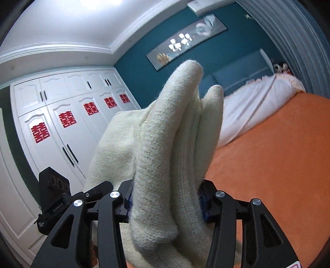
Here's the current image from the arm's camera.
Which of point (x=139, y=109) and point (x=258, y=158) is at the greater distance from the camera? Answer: point (x=139, y=109)
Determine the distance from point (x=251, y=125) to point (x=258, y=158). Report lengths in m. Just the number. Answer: 0.434
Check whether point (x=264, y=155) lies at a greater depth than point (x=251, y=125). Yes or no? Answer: no
